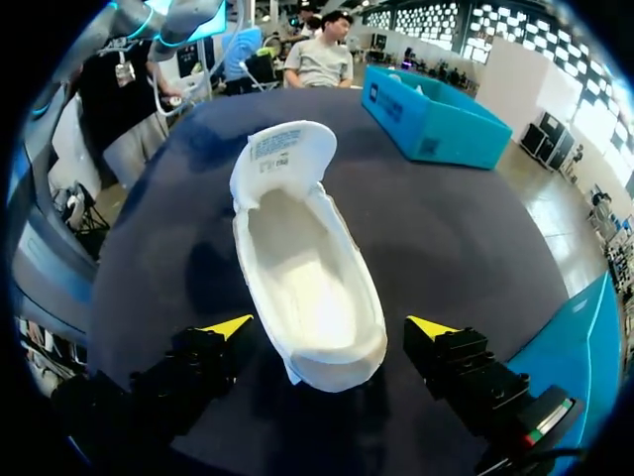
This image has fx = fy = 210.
farther object (the spot at pixel (192, 253) | the spot at pixel (252, 89)): The spot at pixel (252, 89).
farther object (the spot at pixel (254, 104) | the spot at pixel (170, 293)): The spot at pixel (254, 104).
farther object (the spot at pixel (159, 231) | the spot at pixel (228, 140)): The spot at pixel (228, 140).
the spot at pixel (454, 316) depth: 21.6 cm.
